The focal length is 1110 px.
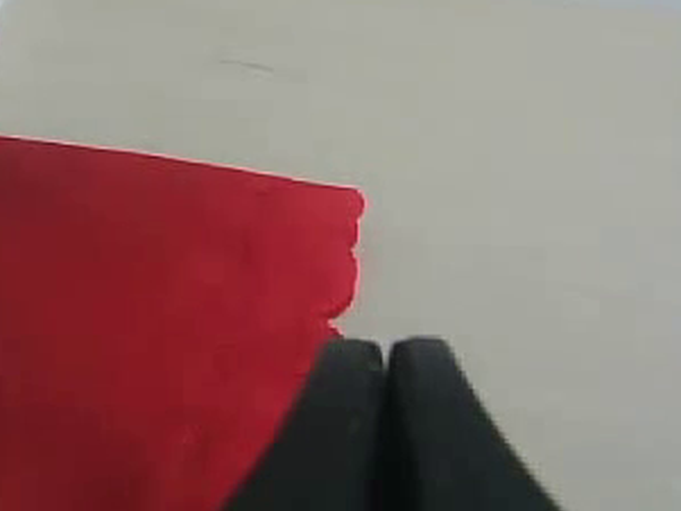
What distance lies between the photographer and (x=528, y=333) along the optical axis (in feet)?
1.43

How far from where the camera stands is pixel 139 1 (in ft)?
2.02

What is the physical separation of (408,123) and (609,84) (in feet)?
0.43

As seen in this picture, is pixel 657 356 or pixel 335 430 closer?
pixel 335 430

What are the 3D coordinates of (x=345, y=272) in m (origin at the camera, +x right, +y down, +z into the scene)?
(0.002, 0.006, 0.431)

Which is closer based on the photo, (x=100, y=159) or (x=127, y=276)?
(x=127, y=276)

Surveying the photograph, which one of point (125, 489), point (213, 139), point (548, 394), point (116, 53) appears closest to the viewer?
point (125, 489)

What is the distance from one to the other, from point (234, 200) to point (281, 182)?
0.02 meters

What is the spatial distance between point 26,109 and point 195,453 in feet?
0.75

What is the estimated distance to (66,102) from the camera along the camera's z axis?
20.67 inches

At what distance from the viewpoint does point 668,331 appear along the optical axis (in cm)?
44.6

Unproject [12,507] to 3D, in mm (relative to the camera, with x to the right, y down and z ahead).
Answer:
(-93, 70, 334)

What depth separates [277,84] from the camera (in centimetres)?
56.3

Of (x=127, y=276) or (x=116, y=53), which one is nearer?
(x=127, y=276)

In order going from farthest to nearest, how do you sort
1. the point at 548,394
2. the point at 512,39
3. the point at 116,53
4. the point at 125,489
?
the point at 512,39 > the point at 116,53 > the point at 548,394 > the point at 125,489

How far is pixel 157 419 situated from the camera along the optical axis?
0.37 metres

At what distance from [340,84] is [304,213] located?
5.62 inches

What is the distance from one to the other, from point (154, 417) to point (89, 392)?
0.077 ft

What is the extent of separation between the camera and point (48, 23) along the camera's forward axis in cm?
58.4

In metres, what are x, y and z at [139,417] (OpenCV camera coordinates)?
(-0.063, 0.050, 0.366)

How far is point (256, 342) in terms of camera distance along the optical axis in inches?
15.68

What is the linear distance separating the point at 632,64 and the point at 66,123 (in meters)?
0.32

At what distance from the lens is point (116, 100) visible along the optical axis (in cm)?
53.2
